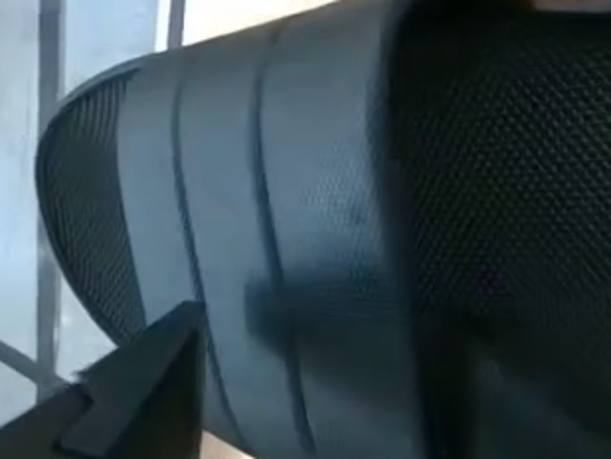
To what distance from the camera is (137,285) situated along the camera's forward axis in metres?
0.134

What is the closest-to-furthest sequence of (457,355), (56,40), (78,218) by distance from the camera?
(457,355) → (78,218) → (56,40)

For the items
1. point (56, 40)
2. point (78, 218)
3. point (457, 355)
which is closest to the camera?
point (457, 355)

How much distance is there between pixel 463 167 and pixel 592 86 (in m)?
0.023

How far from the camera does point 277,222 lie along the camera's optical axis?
10.0cm

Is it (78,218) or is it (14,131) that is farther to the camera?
(14,131)

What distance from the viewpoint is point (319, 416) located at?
0.350 ft

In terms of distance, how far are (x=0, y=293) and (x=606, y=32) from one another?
1.945 m

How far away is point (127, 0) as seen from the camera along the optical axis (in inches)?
52.79

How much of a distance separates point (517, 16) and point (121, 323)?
0.103m

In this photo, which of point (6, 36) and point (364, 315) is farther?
point (6, 36)

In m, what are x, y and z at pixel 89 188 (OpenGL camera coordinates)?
(-0.051, 0.009, -0.147)

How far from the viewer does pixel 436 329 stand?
101 millimetres

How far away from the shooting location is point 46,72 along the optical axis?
1.509 metres

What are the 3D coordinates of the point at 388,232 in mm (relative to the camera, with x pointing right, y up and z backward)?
(11, 0, -90)

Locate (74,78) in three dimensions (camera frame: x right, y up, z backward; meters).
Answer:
(-0.549, 0.357, -1.470)

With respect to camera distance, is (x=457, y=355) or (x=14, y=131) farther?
(x=14, y=131)

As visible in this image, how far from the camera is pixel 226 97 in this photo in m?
0.104

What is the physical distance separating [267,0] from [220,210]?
0.263 ft

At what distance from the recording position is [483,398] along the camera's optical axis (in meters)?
0.085

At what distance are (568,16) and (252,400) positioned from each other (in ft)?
0.272

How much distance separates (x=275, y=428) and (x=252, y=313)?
0.023m

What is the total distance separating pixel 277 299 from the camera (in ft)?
0.343
